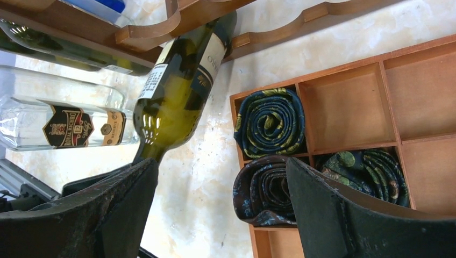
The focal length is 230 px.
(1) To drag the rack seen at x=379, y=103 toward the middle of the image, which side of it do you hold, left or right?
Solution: left
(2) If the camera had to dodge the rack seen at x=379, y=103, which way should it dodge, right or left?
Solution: left
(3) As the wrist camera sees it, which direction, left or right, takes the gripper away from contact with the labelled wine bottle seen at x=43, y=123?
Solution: right
